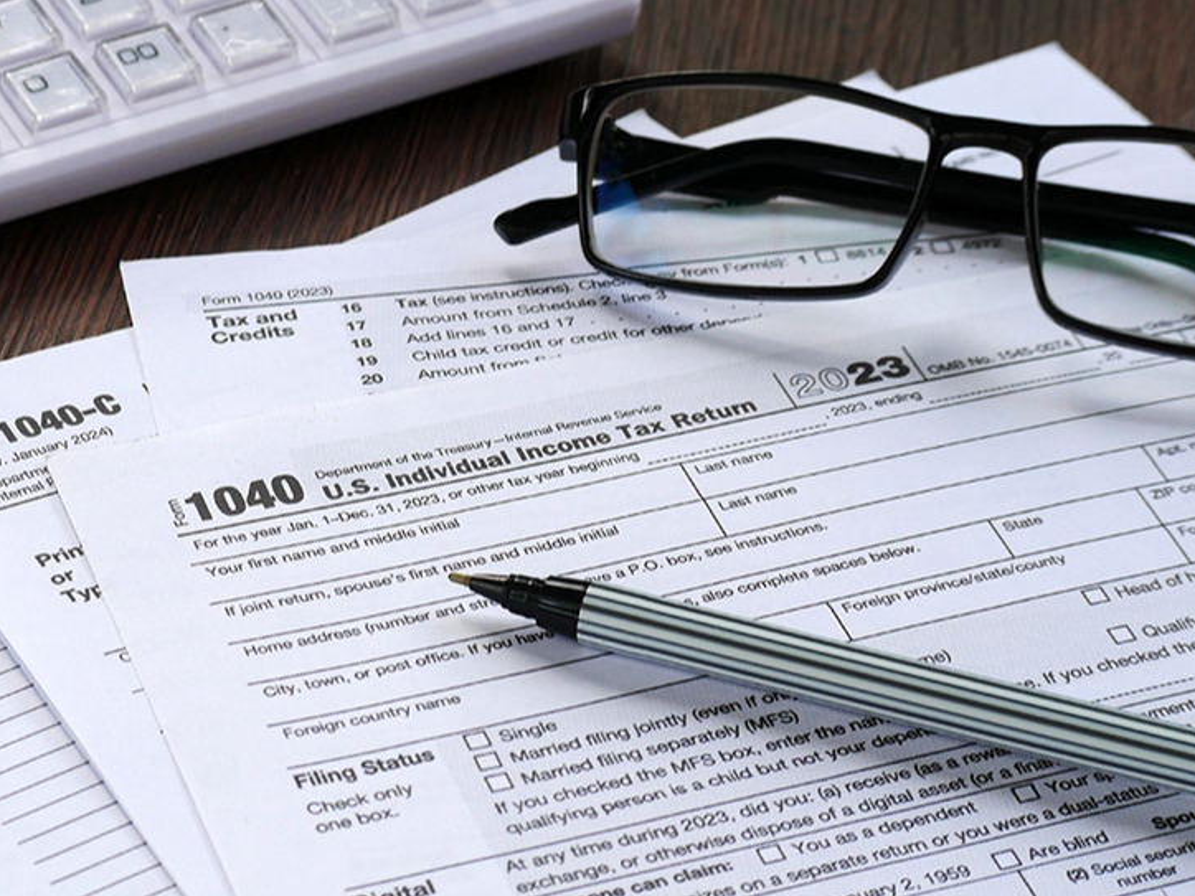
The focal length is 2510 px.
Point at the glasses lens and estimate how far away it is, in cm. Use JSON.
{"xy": [751, 187], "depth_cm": 39.9}
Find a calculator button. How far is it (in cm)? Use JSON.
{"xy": [147, 65], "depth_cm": 38.3}
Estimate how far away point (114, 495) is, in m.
0.346
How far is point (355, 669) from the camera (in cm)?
33.2
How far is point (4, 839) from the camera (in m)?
0.318
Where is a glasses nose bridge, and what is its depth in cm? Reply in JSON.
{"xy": [982, 137], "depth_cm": 39.1}
